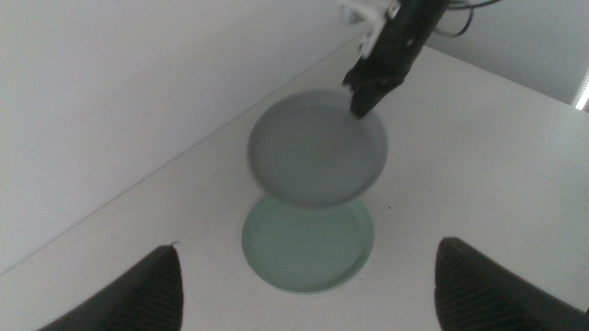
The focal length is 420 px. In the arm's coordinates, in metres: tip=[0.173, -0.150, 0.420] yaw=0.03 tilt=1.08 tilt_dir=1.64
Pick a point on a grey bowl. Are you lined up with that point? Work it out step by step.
Grey bowl: at (317, 151)
Going straight down, the gripper lands: below the picture
Error right in the picture ~ 0.004 m
Error up in the picture ~ 0.316 m
Picture right, in the arm's axes = (cos(yaw), sin(yaw)) = (cos(0.03), sin(0.03)) = (1.000, 0.030)
Picture up, in the arm's axes = (-sin(yaw), cos(yaw)) = (-0.030, 1.000)
Move = error right * picture right + error up * picture up = 0.004 * (1.000, 0.030) + 0.316 * (-0.030, 1.000) = (-0.005, 0.316) m
Goal = tip + move = (0.173, -0.150) + (-0.005, 0.316) = (0.168, 0.166) m
Distance to move = sqrt((-0.005)**2 + 0.316**2) = 0.316 m
Lined up (within 0.02 m)? 0.316 >= 0.02, so no
